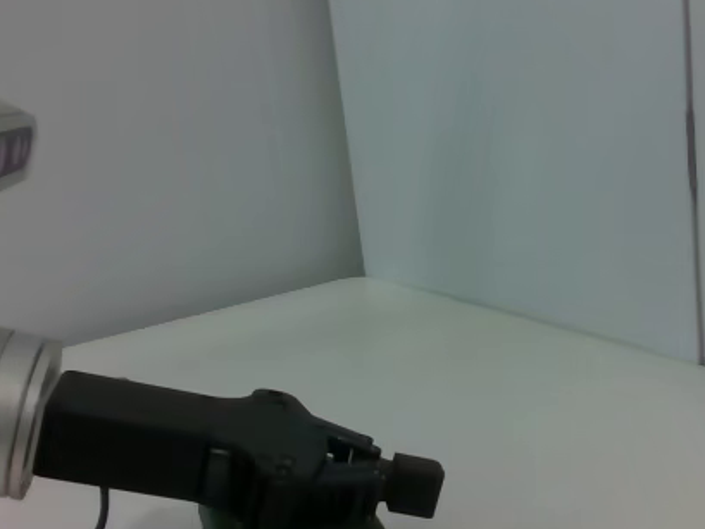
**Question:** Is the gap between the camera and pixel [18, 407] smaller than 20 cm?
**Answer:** No

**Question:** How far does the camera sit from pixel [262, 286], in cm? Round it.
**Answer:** 93 cm

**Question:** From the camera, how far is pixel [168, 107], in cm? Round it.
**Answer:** 85 cm

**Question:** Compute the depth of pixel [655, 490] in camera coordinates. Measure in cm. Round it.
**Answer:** 48 cm

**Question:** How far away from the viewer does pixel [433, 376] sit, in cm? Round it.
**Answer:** 66 cm

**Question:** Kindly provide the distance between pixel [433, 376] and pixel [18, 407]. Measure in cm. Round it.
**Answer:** 35 cm

